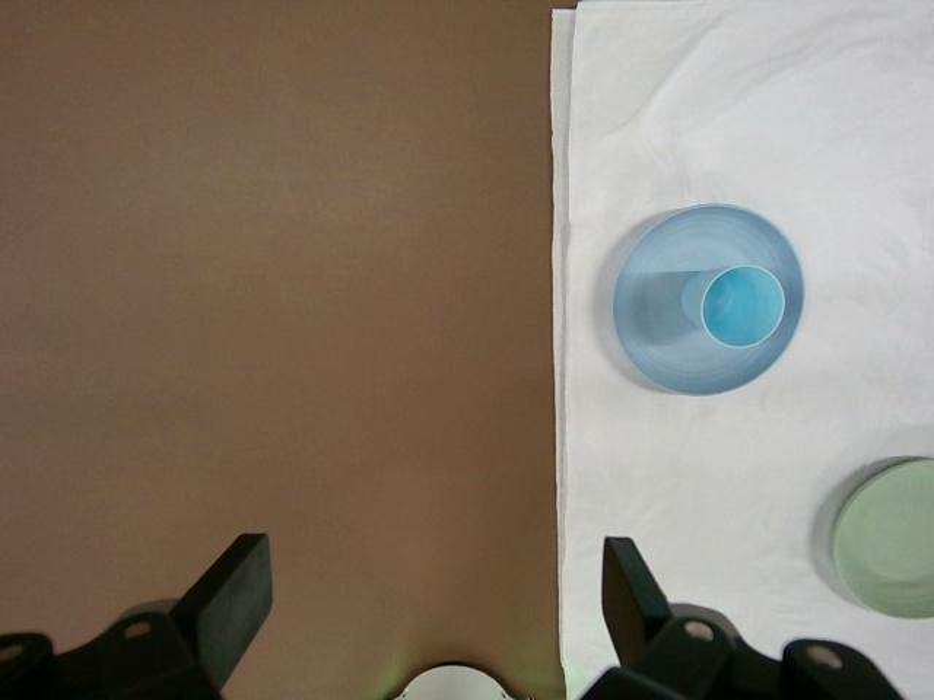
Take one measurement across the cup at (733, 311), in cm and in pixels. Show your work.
Real size ≈ 7.5 cm
Endpoints: (733, 267), (733, 346)
Size in pixels = 346 − 267 = 79 px
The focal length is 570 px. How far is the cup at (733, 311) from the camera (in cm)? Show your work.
Depth = focal length × real size / size in pixels = 570 × 7.5 / 79 = 54.1 cm
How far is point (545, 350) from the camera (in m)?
0.616
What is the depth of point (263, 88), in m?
0.566
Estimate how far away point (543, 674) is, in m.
0.699
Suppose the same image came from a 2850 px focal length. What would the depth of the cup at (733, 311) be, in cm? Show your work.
Depth = focal length × real size / size in pixels = 2850 × 7.5 / 79 = 270.6 cm
